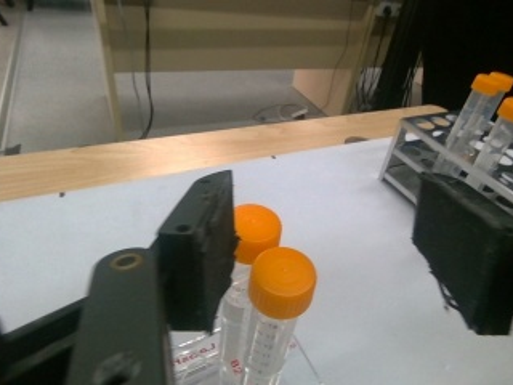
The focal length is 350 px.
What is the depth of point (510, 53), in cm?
107.3
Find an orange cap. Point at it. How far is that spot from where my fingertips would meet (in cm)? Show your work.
Where the fingertips would meet: pixel (320, 198), depth ≈ 11.2 cm
Orange cap: pixel (281, 286), depth ≈ 10.3 cm
Forward = object depth − fingertip depth = 10.3 − 11.2 = -0.9 cm
Right of the fingertips ≈ -1.2 cm
Down from the fingertips ≈ 2.6 cm
Distance = √(forward² + right² + down²) = √((-0.9)² + (-1.2)² + 2.6²) = 3.0 cm
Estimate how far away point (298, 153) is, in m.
0.40
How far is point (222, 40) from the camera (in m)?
1.41
